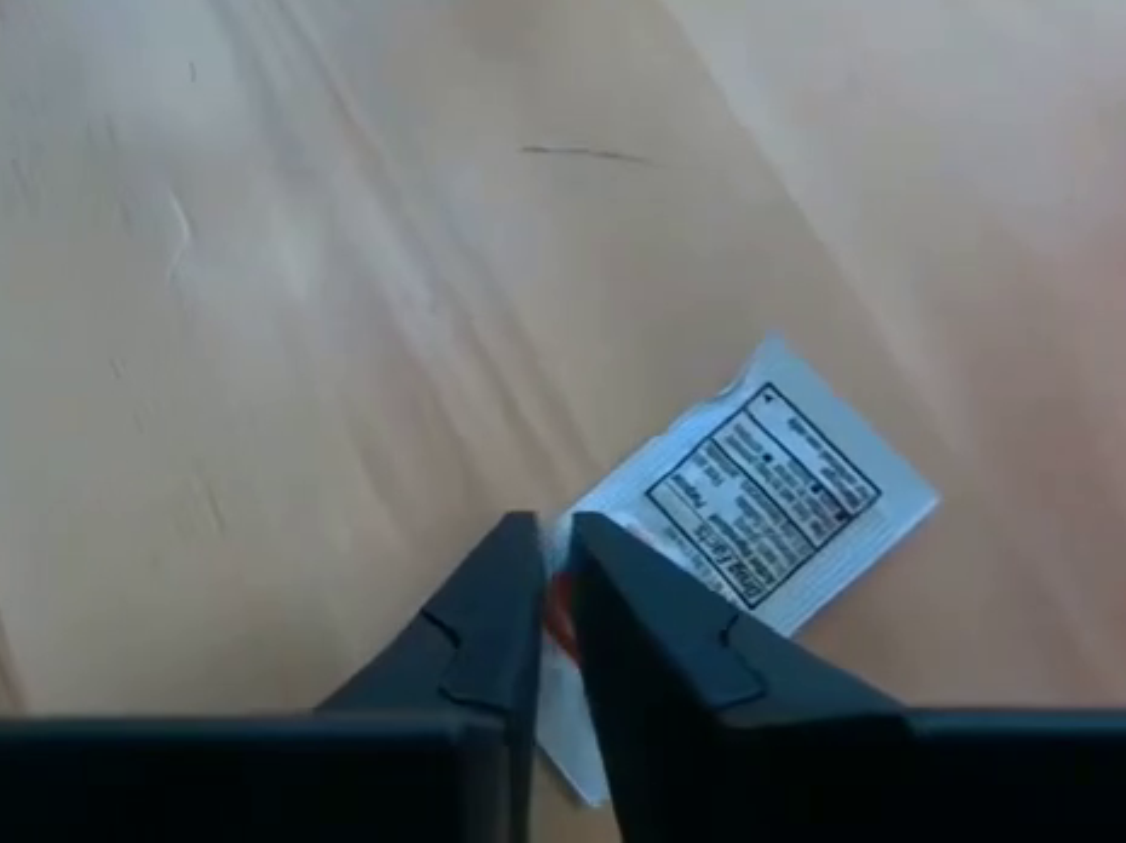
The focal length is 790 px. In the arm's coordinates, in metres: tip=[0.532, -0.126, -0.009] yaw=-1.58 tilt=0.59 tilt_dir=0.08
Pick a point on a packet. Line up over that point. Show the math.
Packet: pixel (759, 485)
Spot straight below the gripper: (562, 541)
Offset right in the picture ≈ 0.027 m
Offset up in the picture ≈ 0.007 m
Picture right, in the arm's axes = (cos(yaw), sin(yaw)) = (cos(-1.58), sin(-1.58)) = (-0.009, -1.000)
Picture up, in the arm's axes = (-sin(yaw), cos(yaw)) = (1.000, -0.009)
Move = offset right × picture right + offset up × picture up = 0.027 × (-0.009, -1.000) + 0.007 × (1.000, -0.009) = (0.007, -0.027) m
New position = tip + move = (0.532, -0.126) + (0.007, -0.027) = (0.539, -0.153) m
Distance to move = √(0.007² + (-0.027)²) = 0.028 m
Lined up already (within 0.02 m)? 0.028 ≥ 0.02, so no
